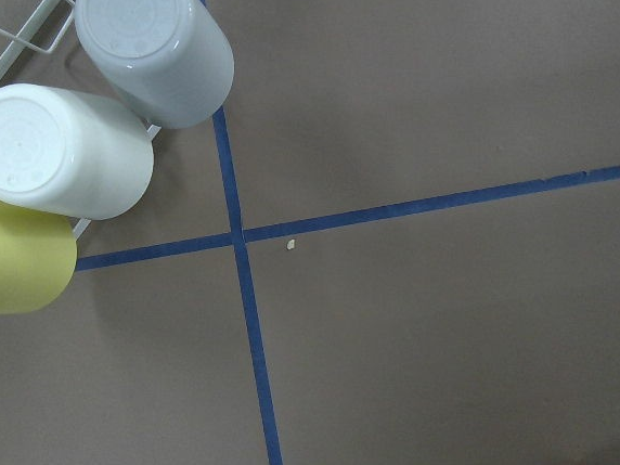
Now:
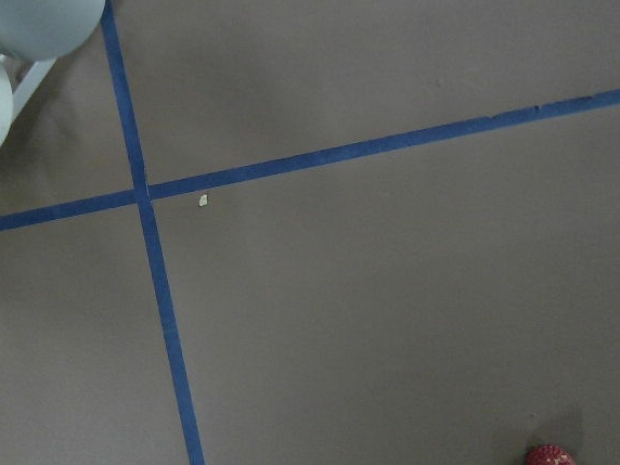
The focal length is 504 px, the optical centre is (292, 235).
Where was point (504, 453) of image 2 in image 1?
out of view
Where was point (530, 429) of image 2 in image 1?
[577, 458]
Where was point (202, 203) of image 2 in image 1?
[290, 246]
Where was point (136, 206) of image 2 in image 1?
[232, 247]
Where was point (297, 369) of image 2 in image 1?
[369, 396]
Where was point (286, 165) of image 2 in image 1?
[364, 216]
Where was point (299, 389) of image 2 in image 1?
[370, 414]
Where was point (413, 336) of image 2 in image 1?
[473, 370]
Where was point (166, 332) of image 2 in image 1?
[254, 358]
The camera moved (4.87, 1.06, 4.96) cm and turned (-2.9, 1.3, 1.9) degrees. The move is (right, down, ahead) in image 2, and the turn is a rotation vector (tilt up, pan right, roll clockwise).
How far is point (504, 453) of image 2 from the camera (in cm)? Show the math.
Same point in image 1: out of view, so can't triangulate
Depth ≈ 33.0 cm
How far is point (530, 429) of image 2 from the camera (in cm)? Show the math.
Same point in image 1: (577, 458)
Lens distortion: small
Without the rotation = (577, 458) rotated by (2.9, -1.3, -1.9) degrees = (563, 417)
Shift in x = 563 - 530 = 33 px
Pixels from centre = 563 - 292 = 271 px
Depth = (focal length * move right - pixels from centre * move ahead) / shift = (504 * 4.87 - 271 * 4.96) / 33 = (2454.48 - 1344.16) / 33 = 1110.32 / 33 = 33.6 cm
